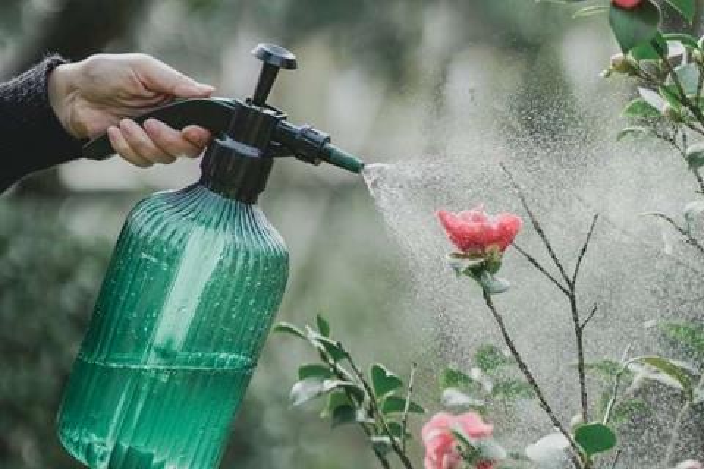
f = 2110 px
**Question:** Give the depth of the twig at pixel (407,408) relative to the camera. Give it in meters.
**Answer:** 1.61

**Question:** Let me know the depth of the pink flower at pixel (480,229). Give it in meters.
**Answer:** 1.56

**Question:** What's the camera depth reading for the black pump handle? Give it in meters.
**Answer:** 1.62

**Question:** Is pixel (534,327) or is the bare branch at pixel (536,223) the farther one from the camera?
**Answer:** pixel (534,327)

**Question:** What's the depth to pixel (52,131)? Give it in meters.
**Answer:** 1.84

